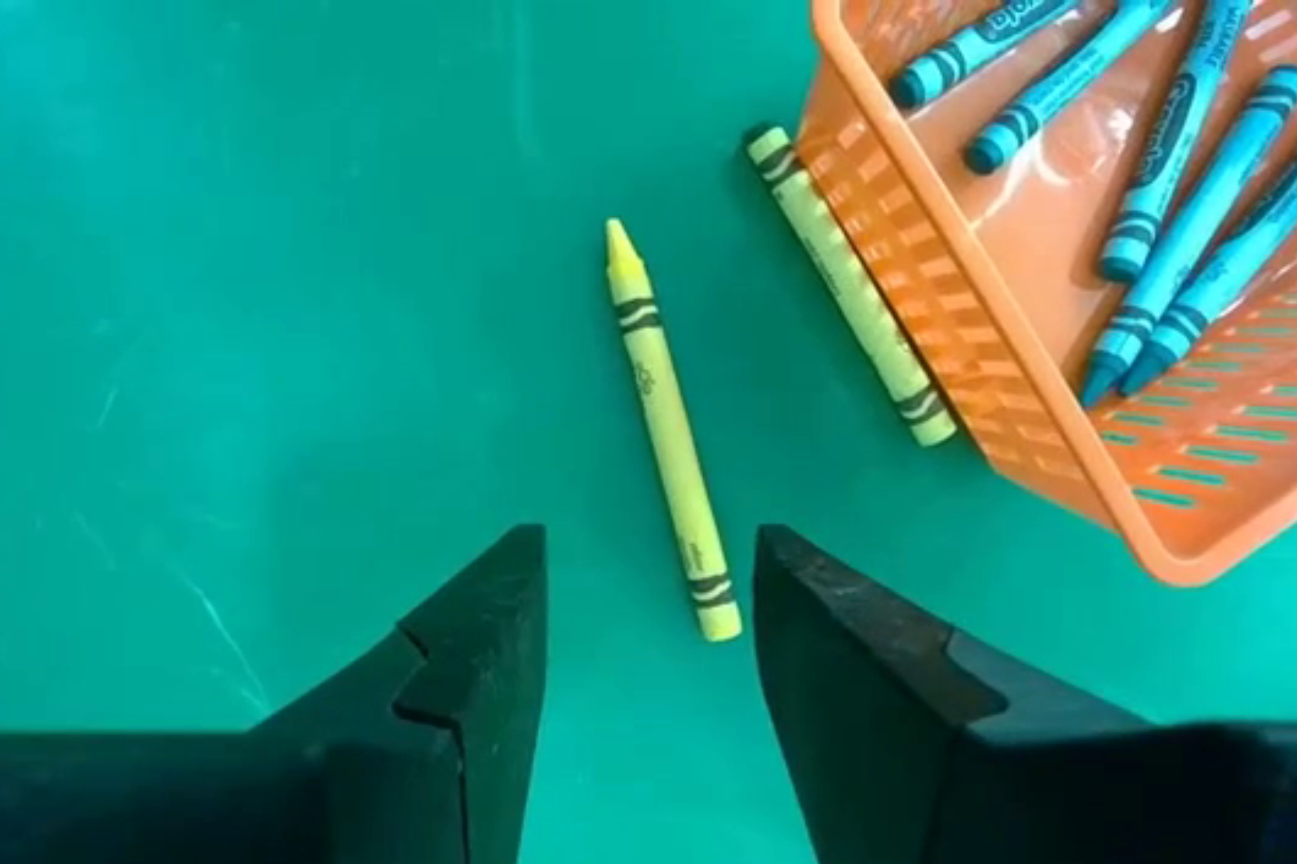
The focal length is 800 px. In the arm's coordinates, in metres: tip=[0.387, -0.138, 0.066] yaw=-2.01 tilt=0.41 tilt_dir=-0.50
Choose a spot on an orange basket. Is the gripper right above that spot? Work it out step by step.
Orange basket: pixel (1212, 456)
Spot straight below the gripper: (628, 536)
Offset right in the picture ≈ 0.105 m
Offset up in the picture ≈ 0.017 m
Picture right, in the arm's axes = (cos(yaw), sin(yaw)) = (cos(-2.01), sin(-2.01)) = (-0.425, -0.905)
Picture up, in the arm's axes = (-sin(yaw), cos(yaw)) = (0.905, -0.425)
Move = offset right · picture right + offset up · picture up = 0.105 · (-0.425, -0.905) + 0.017 · (0.905, -0.425) = (-0.029, -0.102) m
Goal = tip + move = (0.387, -0.138) + (-0.029, -0.102) = (0.358, -0.240) m
Distance to move = √((-0.029)² + (-0.102)²) = 0.106 m
Lined up (within 0.02 m)? 0.106 ≥ 0.02, so no
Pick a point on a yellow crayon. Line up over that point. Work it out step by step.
Yellow crayon: pixel (718, 610)
Spot straight below the gripper: (628, 536)
Offset right in the picture ≈ 0.019 m
Offset up in the picture ≈ -0.014 m
Picture right, in the arm's axes = (cos(yaw), sin(yaw)) = (cos(-2.01), sin(-2.01)) = (-0.425, -0.905)
Picture up, in the arm's axes = (-sin(yaw), cos(yaw)) = (0.905, -0.425)
Move = offset right · picture right + offset up · picture up = 0.019 · (-0.425, -0.905) + (-0.014) · (0.905, -0.425) = (-0.021, -0.011) m
Goal = tip + move = (0.387, -0.138) + (-0.021, -0.011) = (0.366, -0.149) m
Distance to move = √((-0.021)² + (-0.011)²) = 0.024 m
Already lined up (within 0.02 m)? 0.024 ≥ 0.02, so no
